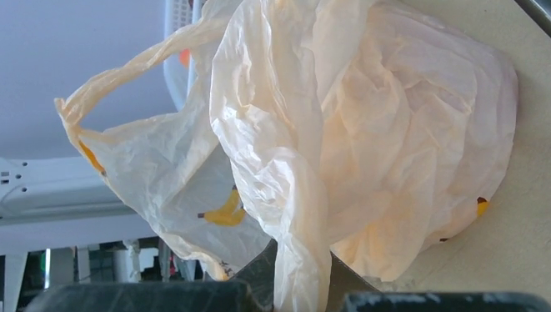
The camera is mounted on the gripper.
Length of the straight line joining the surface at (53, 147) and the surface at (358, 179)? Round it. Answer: Close to 0.78 m.
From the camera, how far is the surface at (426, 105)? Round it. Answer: It's about 0.18 m away.
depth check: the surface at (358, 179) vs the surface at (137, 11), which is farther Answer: I'd go with the surface at (137, 11).
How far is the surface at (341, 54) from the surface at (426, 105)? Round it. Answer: 0.07 m or so.
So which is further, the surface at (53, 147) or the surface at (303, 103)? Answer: The surface at (53, 147) is farther.
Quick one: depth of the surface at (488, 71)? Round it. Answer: Roughly 0.19 m.
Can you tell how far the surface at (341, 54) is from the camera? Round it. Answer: 0.12 m.
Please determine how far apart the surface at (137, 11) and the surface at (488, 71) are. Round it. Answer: Looks like 0.66 m.
